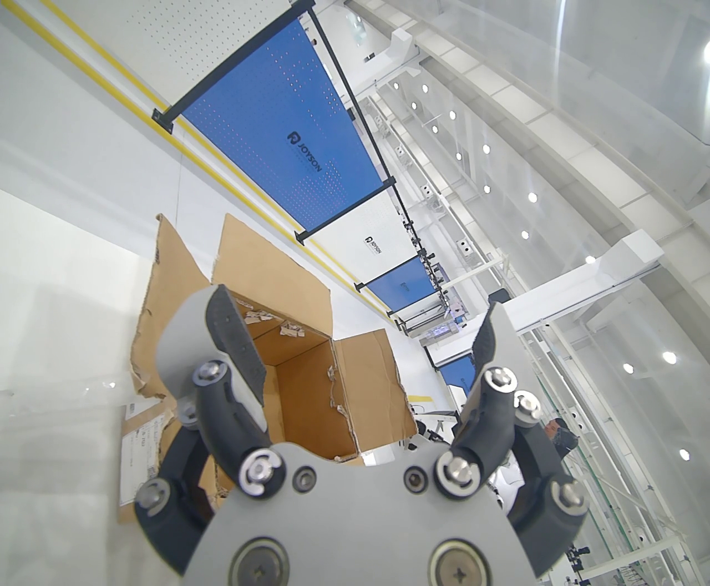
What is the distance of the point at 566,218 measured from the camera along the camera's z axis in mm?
7203

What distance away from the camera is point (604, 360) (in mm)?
7198

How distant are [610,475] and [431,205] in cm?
966.9

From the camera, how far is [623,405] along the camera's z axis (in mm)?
6733

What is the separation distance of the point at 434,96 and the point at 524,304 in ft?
27.110

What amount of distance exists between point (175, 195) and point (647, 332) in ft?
31.114

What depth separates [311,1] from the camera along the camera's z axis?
1.367 meters

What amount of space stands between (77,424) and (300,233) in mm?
2645

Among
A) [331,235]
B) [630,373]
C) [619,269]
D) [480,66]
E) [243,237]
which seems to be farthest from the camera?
[480,66]

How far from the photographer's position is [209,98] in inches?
63.48

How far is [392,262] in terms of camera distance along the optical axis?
374.4 centimetres

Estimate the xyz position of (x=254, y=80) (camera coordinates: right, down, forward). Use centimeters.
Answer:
(-68.3, -134.5, 160.5)

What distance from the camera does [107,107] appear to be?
1254mm

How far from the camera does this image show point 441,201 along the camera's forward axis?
8915 millimetres

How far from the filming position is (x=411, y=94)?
9964 millimetres

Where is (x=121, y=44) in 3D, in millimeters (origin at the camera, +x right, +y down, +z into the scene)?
(-1286, -1325, 1245)

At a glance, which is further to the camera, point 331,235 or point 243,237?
point 331,235

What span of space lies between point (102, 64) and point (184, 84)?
16.87 inches

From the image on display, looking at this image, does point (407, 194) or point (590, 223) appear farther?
point (407, 194)

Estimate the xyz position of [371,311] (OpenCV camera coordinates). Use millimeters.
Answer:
(173, 306, 4370)

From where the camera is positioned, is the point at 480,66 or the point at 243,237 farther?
the point at 480,66

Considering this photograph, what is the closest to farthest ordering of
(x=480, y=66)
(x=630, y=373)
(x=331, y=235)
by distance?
1. (x=331, y=235)
2. (x=630, y=373)
3. (x=480, y=66)

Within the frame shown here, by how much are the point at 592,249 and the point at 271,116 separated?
8.263 metres
